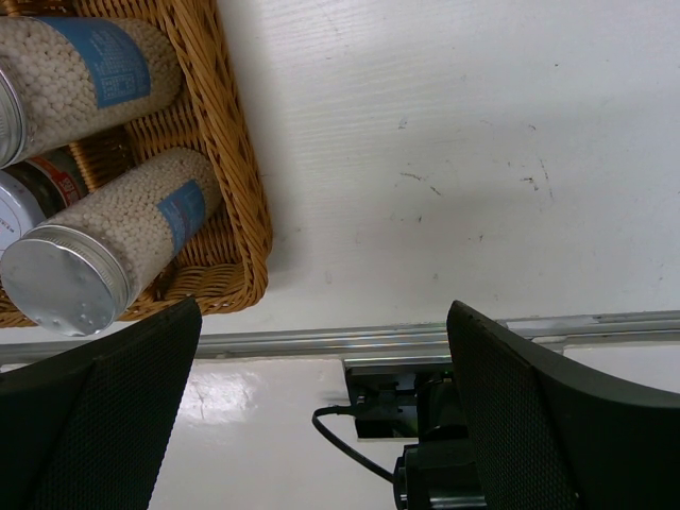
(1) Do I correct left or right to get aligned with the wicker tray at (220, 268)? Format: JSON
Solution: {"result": "left"}
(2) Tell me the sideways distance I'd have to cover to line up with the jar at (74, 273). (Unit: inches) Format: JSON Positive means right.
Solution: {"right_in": -4.6}
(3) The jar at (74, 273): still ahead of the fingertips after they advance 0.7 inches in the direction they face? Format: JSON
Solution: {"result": true}
